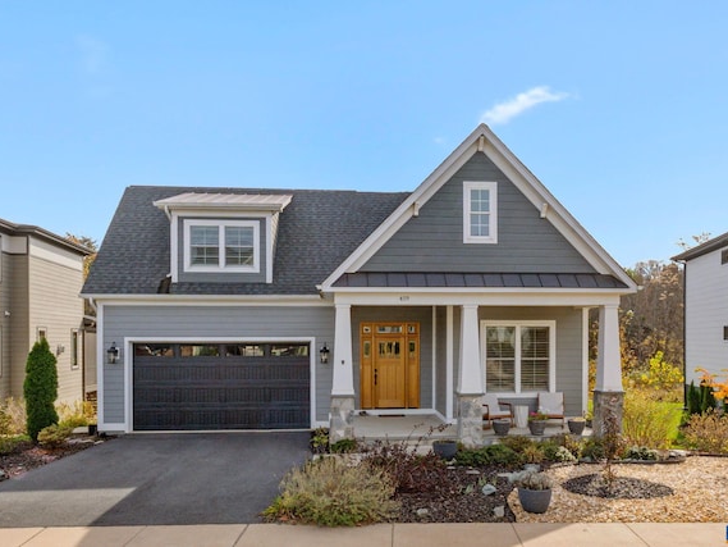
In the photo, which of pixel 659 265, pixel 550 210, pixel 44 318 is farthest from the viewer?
pixel 659 265

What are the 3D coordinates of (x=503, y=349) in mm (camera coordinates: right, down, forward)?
(3388, 1834, 13387)

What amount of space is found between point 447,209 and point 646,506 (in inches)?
276

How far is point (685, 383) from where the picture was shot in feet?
62.8

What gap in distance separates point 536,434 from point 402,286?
4215 mm

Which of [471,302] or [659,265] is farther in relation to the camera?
[659,265]

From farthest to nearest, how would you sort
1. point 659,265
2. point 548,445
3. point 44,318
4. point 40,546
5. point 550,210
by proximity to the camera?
point 659,265 → point 44,318 → point 550,210 → point 548,445 → point 40,546

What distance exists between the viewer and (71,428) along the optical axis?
40.2 ft

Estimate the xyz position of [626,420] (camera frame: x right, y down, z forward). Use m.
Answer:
(5.53, 3.10, 11.64)

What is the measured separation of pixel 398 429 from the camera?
12067mm

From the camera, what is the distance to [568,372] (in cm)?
1350

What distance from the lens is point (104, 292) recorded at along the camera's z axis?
13.3 m

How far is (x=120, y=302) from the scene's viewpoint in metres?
13.5

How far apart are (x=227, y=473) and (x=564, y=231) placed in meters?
8.74

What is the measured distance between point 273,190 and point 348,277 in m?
6.39

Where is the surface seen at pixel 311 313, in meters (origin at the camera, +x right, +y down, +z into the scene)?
(-1.32, 1.00, 13.83)

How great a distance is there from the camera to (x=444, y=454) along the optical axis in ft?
33.4

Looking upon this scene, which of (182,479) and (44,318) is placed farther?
(44,318)

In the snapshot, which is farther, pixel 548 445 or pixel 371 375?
pixel 371 375

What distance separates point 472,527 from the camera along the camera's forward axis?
682cm

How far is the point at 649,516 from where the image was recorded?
23.4 ft

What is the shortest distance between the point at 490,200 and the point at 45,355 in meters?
10.7

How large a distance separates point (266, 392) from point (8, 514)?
21.8 feet
